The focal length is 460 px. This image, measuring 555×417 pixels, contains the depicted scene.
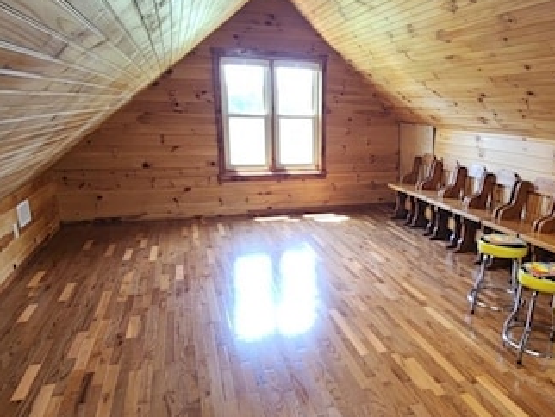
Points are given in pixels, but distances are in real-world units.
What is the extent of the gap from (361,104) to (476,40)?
311cm

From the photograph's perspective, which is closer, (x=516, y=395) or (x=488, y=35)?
(x=516, y=395)

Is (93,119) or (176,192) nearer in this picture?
(93,119)

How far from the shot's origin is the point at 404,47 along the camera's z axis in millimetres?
4352

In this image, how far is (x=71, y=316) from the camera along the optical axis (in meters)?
3.43

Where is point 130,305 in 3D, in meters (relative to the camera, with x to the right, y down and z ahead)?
(-1.04, 0.73, 3.57)

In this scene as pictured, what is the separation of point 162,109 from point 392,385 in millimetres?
4560

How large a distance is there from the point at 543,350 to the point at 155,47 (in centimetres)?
289

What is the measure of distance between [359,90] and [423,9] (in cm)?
283

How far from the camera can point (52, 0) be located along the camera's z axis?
0.92m

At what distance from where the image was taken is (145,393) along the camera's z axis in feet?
8.05

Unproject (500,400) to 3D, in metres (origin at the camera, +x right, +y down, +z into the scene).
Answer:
(1.15, 0.99, 2.14)

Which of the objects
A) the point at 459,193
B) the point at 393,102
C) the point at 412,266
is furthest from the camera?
the point at 393,102

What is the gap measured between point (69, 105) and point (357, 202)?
16.3 ft

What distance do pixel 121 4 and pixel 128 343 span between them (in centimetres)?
219

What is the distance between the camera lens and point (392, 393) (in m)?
2.28

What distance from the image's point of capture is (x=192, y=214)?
6.24 metres

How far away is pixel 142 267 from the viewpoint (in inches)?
173

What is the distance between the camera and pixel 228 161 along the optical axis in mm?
6260

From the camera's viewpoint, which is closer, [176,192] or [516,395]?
[516,395]

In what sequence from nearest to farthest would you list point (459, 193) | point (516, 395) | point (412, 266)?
1. point (516, 395)
2. point (412, 266)
3. point (459, 193)

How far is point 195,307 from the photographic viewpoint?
11.4 feet

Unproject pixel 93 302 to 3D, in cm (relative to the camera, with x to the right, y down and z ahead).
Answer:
(-132, 72, 366)
